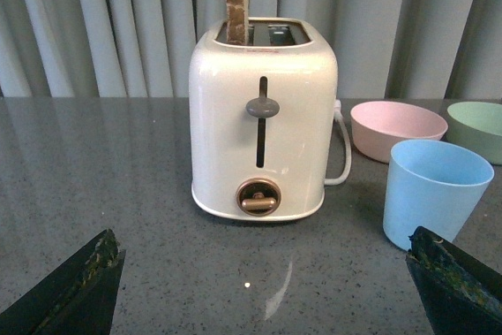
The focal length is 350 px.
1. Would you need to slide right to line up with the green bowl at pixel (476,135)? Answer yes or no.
yes
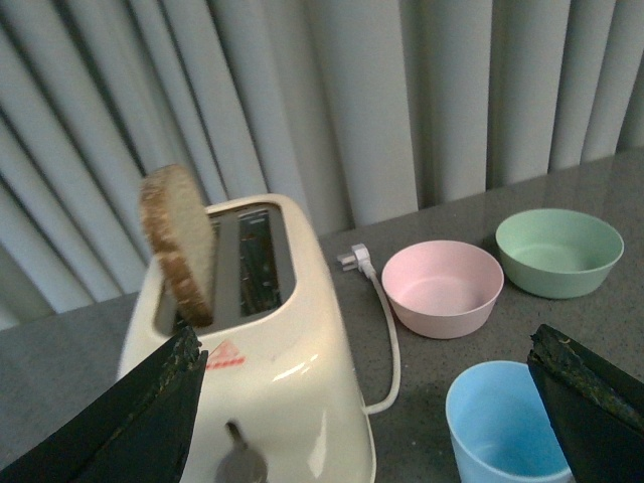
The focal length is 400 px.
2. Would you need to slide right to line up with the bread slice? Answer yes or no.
no
